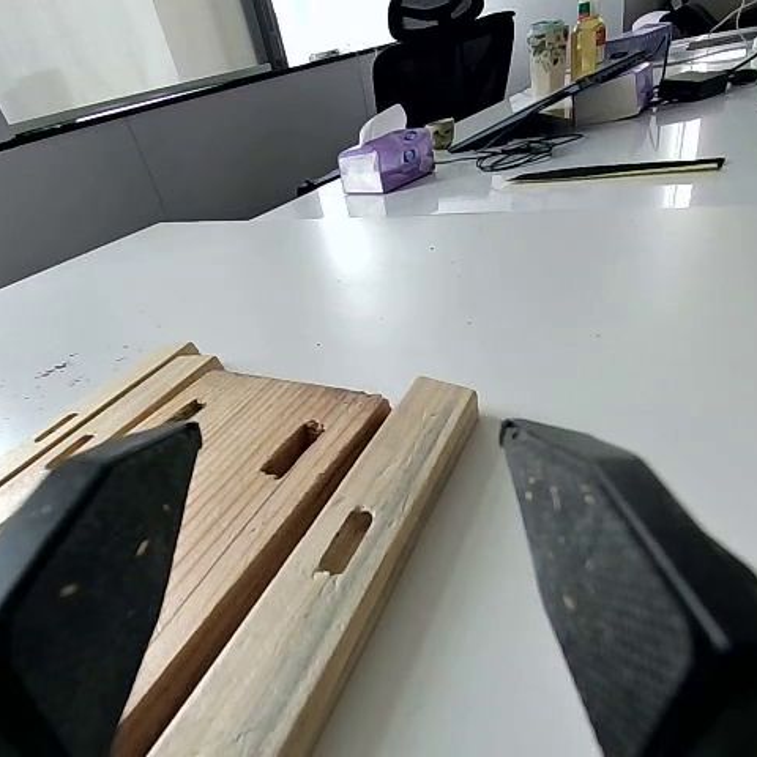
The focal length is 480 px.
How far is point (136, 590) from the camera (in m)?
0.078
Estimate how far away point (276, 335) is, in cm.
39.1
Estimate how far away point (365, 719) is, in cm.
14.8
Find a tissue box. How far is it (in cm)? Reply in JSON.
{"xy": [395, 158], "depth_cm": 70.0}
